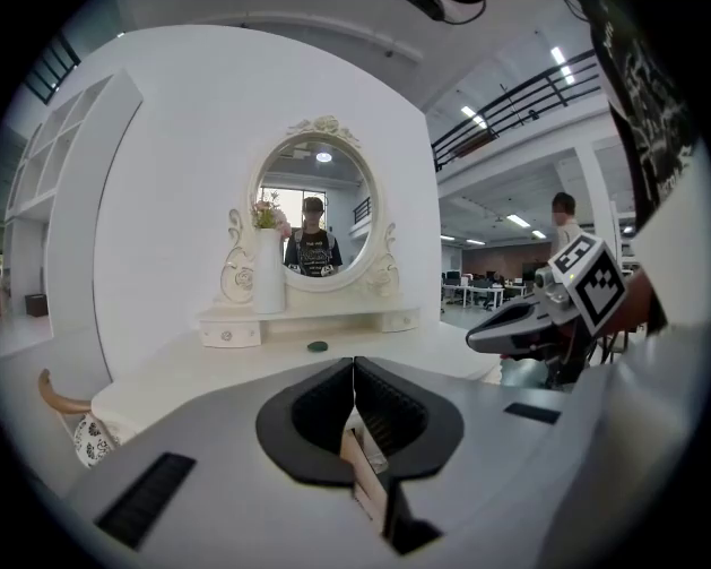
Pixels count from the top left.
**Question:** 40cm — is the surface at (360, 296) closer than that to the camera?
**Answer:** No.

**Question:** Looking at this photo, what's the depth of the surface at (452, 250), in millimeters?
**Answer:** ~5029mm.

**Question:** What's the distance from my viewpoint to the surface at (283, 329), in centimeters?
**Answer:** ~54.6cm.

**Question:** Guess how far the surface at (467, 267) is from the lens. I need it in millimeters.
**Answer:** ~5307mm.

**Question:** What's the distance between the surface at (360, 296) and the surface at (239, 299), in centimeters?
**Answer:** ~42.4cm.

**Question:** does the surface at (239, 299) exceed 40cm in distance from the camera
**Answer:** Yes.

